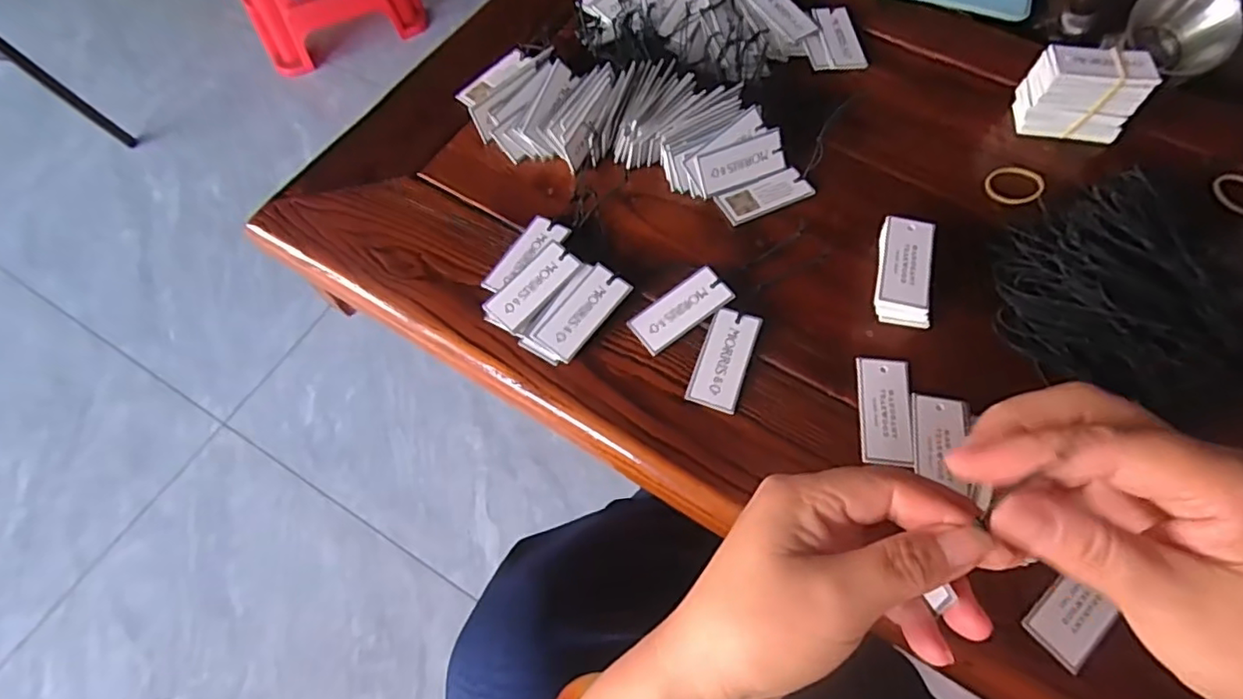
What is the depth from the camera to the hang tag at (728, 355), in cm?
33.1
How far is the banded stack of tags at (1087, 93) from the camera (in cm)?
37.5
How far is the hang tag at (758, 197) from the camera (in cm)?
37.7
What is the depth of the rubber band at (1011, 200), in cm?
37.6
